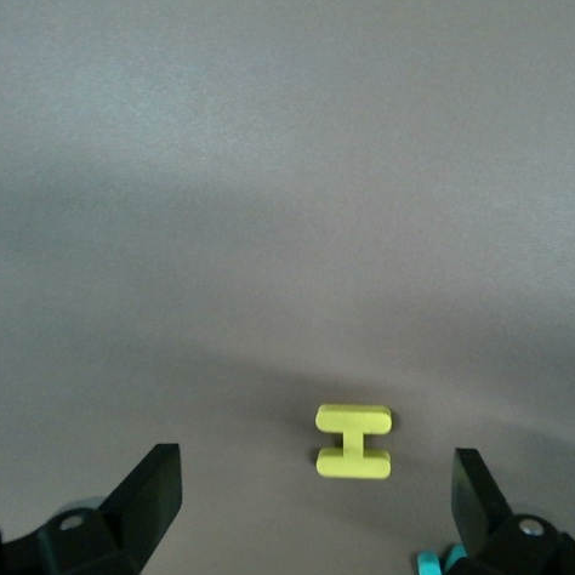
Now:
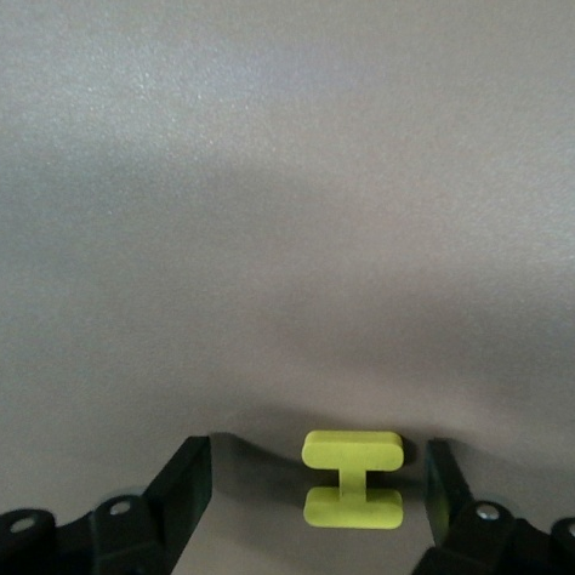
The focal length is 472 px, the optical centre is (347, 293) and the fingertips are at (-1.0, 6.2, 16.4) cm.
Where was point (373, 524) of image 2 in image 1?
[367, 475]
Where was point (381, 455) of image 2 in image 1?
[374, 422]
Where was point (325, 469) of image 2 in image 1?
[333, 432]
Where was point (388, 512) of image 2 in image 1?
[379, 465]
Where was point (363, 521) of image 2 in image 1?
[360, 472]
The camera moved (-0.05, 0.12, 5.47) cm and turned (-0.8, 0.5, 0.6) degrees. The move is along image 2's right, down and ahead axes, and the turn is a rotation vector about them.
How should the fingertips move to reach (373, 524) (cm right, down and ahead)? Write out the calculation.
In image 1: (367, 475)
Lens distortion: small
Corrected for the turn = (367, 475) rotated by (0.8, -0.5, -0.6) degrees = (365, 467)
Shift in y = 467 - 524 = -57 px
Pixels from centre = 467 - 293 = 174 px
Depth = (focal length · move down - pixels from centre · move ahead) / shift = (472 · 0.12 - 174 · 5.47) / (-57) = (56.64 - 951.78) / (-57) = -895.14 / (-57) = 15.7 cm
Right of the camera = (x - centre x) · depth / focal length = (373 - 347) · 15.7 / 472 = 0.9 cm
Down from the camera = (y - centre y) · depth / focal length = (524 - 293) · 15.7 / 472 = 7.7 cm
From the fingertips = (right, down, depth) - fingertips = (0.9, 7.7, 15.7) - (-1.0, 6.2, 16.4) = (1.9, 1.5, -0.7) cm
Between the fingers? maybe
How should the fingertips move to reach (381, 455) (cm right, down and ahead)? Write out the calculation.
In image 1: (374, 422)
Lens distortion: small
Corrected for the turn = (374, 422) rotated by (0.8, -0.5, -0.6) degrees = (371, 415)
Shift in y = 415 - 455 = -40 px
Pixels from centre = 415 - 293 = 122 px
Depth = (focal length · move down - pixels from centre · move ahead) / shift = (472 · 0.12 - 122 · 5.47) / (-40) = (56.64 - 667.34) / (-40) = -610.7 / (-40) = 15.3 cm
Right of the camera = (x - centre x) · depth / focal length = (381 - 347) · 15.3 / 472 = 1.1 cm
Down from the camera = (y - centre y) · depth / focal length = (455 - 293) · 15.3 / 472 = 5.3 cm
From the fingertips = (right, down, depth) - fingertips = (1.1, 5.3, 15.3) - (-1.0, 6.2, 16.4) = (2.1, -0.9, -1.1) cm
Between the fingers? maybe
